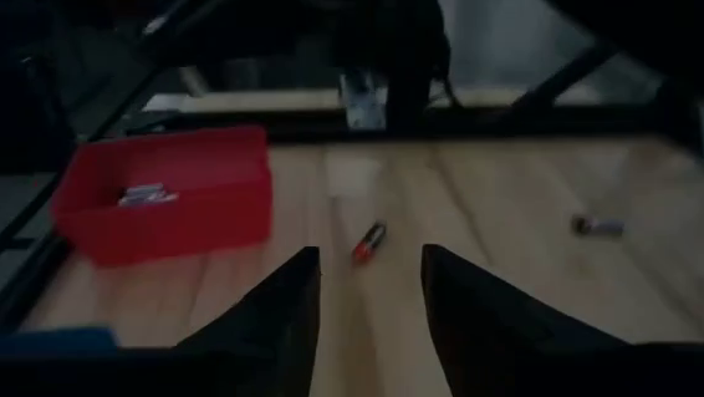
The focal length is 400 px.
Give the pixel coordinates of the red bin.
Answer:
(168,194)

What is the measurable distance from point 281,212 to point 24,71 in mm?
2114

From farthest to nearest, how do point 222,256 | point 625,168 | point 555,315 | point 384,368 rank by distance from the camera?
point 625,168 > point 222,256 > point 384,368 > point 555,315

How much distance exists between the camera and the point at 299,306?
0.233ft

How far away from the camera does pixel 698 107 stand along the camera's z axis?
536mm

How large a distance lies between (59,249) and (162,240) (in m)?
0.097

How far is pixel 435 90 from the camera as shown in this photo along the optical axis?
1.757 ft

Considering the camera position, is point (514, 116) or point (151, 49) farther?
point (514, 116)

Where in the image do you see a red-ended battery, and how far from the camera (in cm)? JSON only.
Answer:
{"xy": [370, 242], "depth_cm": 37.1}

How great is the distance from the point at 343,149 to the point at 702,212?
0.408 metres

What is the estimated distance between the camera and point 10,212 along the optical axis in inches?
69.25

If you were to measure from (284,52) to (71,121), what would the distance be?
2.476m

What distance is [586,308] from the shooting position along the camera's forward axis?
13.18 inches

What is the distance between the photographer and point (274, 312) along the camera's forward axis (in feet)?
0.222

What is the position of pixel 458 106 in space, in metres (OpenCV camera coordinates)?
(0.157, -0.136, 0.600)

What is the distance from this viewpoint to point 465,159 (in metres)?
0.520

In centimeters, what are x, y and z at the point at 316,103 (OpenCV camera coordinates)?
(-5.6, -14.8, 63.0)

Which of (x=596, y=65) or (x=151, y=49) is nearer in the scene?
(x=151, y=49)

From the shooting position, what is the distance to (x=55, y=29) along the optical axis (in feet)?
8.109
